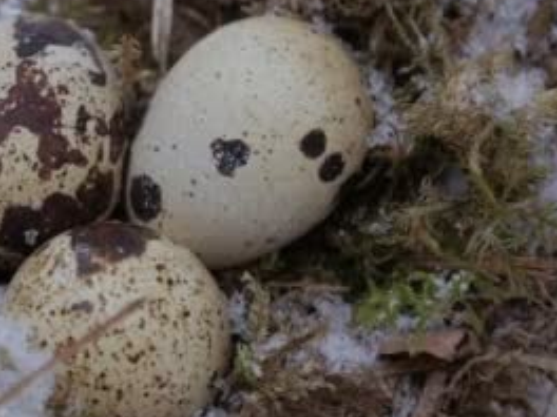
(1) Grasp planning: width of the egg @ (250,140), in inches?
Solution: roughly 1.1 inches
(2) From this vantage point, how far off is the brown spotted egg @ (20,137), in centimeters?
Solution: roughly 20.2 centimeters
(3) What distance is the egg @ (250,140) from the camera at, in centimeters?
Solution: roughly 20.1 centimeters
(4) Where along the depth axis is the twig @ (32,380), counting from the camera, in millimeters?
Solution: roughly 170 millimeters
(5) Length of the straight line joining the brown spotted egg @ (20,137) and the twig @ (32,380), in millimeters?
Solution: roughly 42 millimeters
